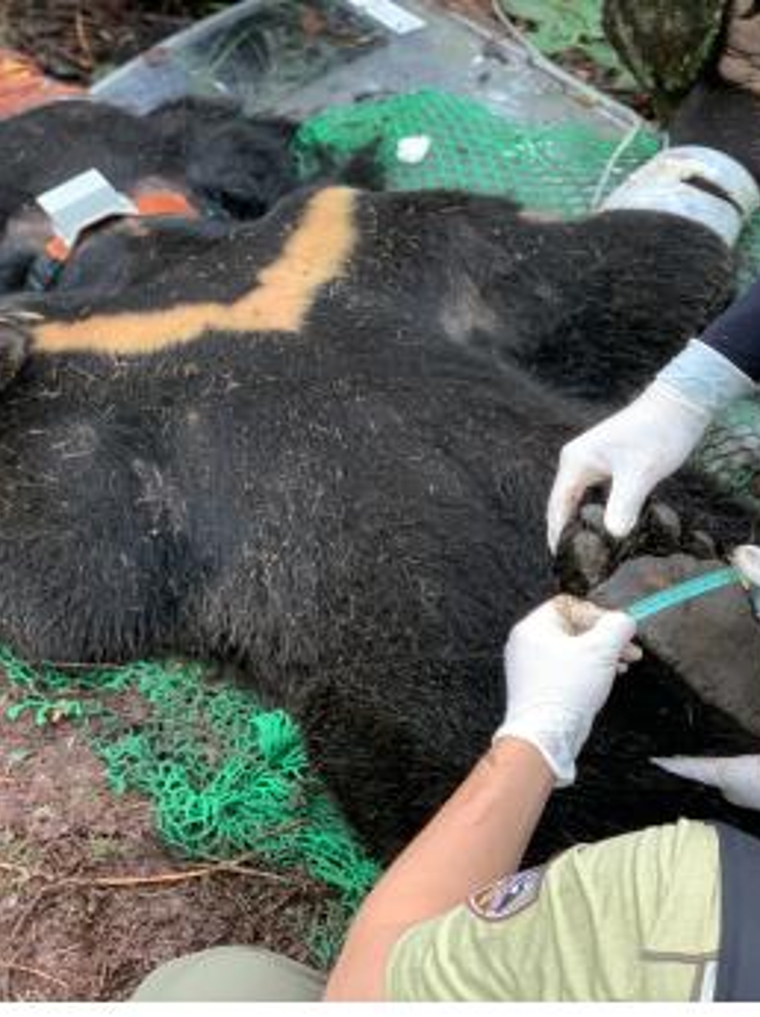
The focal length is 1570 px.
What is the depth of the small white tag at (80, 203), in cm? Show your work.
Edge pixels: (52, 236), (127, 196)
Physical span ≈ 18.3 cm
Apparent span = √((127 - 52)² + (236 - 196)²) = 85 px
Distance from the camera = focal length · physical span / apparent span = 1570 · 18.3 / 85 = 338.0 cm
